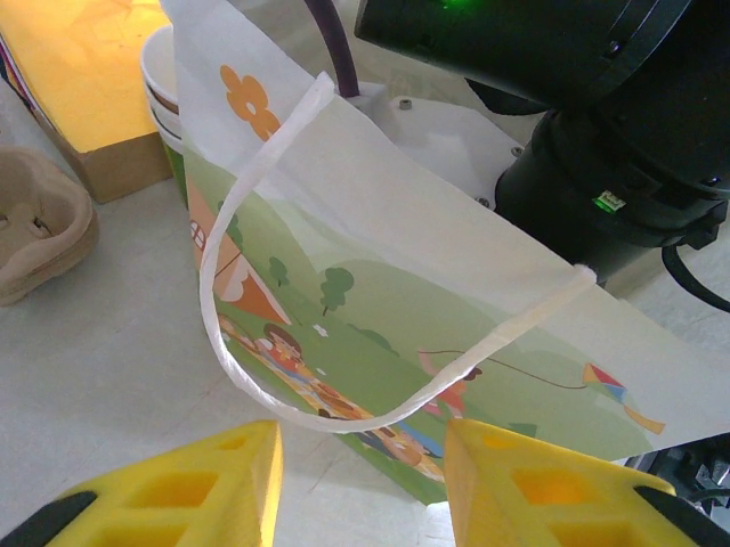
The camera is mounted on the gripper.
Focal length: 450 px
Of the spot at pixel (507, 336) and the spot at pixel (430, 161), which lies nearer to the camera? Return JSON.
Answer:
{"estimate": "spot at pixel (507, 336)"}
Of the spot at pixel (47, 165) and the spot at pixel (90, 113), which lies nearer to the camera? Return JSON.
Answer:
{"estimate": "spot at pixel (47, 165)"}
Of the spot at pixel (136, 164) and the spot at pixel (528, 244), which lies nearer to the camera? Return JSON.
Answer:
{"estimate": "spot at pixel (528, 244)"}
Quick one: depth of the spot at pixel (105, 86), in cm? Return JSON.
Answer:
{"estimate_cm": 39.2}
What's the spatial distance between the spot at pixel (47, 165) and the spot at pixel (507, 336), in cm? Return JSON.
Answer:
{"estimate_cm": 33.5}
